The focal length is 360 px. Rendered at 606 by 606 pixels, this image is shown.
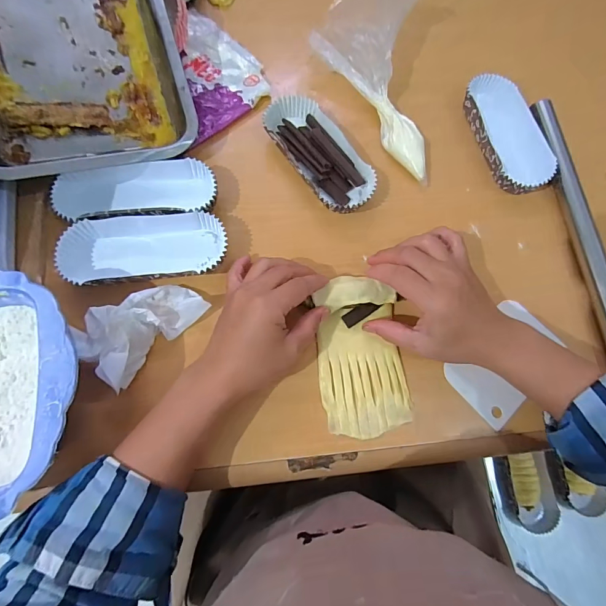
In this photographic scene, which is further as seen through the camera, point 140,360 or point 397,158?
point 397,158

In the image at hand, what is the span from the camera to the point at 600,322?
0.34 metres

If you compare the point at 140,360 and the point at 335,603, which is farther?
the point at 140,360

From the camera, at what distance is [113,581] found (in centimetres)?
24.6

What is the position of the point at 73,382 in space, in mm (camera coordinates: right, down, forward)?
(-159, 54, 266)

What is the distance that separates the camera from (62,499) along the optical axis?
0.840 feet

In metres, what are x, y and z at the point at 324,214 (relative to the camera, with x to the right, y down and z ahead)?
(0.024, -0.098, 0.386)

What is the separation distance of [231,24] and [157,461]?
503 mm

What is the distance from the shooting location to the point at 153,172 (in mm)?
369

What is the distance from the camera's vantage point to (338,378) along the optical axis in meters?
0.33

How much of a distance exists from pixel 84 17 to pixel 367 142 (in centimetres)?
33.0

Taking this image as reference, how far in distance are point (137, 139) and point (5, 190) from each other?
130 mm

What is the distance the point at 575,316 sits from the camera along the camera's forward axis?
0.35 m

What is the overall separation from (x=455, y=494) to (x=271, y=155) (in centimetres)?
44.1

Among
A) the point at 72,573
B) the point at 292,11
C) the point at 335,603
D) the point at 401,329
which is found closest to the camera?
the point at 335,603

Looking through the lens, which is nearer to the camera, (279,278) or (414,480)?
(279,278)

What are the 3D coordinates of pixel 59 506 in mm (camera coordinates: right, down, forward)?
(-157, 131, 252)

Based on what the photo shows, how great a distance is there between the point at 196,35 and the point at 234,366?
420mm

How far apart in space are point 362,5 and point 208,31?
0.19 meters

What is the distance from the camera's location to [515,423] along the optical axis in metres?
0.32

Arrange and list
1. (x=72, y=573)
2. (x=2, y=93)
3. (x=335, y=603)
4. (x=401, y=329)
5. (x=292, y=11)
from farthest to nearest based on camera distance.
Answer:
(x=292, y=11) > (x=2, y=93) > (x=401, y=329) > (x=72, y=573) > (x=335, y=603)

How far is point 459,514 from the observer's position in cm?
41.2

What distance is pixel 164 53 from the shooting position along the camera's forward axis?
36.9cm
